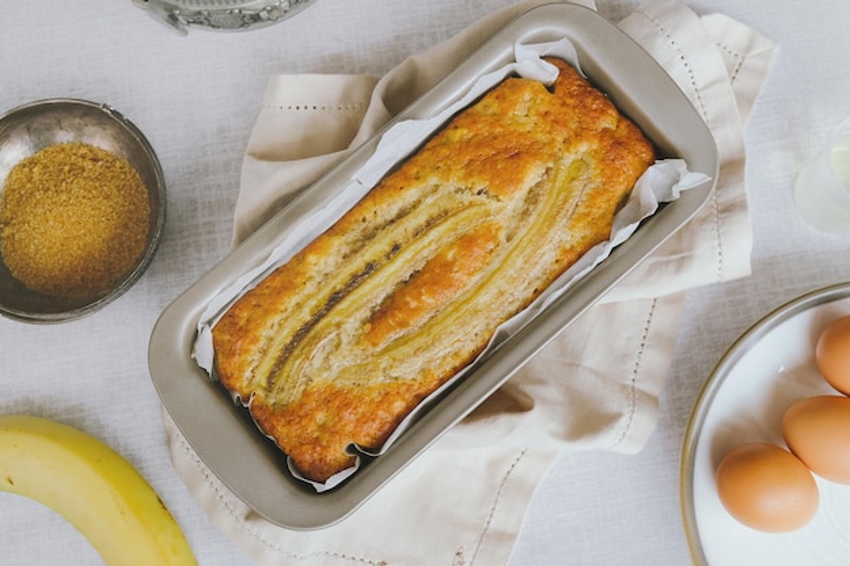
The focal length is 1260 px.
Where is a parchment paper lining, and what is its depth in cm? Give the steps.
Location: (405, 144)
Edges: (193, 352), (682, 160)
Size in the image = sqrt((682 - 193)^2 + (352 - 160)^2) = 525 px
Real size: about 24.2 cm
Distance = focal length * real size / size in the image = 1260 * 24.2 / 525 = 58.1 cm
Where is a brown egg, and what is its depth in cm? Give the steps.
Location: (767, 487)
Edges: (720, 463), (815, 512)
Size in the image = sqrt((815 - 720)^2 + (512 - 463)^2) = 107 px
Real size: about 5.0 cm
Distance = focal length * real size / size in the image = 1260 * 5.0 / 107 = 58.9 cm
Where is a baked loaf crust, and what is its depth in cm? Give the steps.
Location: (429, 268)
Edges: (254, 418), (613, 105)
Size in the image = sqrt((613 - 254)^2 + (418 - 105)^2) = 476 px
Real size: about 21.9 cm
Distance = focal length * real size / size in the image = 1260 * 21.9 / 476 = 58.0 cm
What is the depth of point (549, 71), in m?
0.58
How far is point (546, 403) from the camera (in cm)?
61.8
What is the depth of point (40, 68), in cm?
67.2
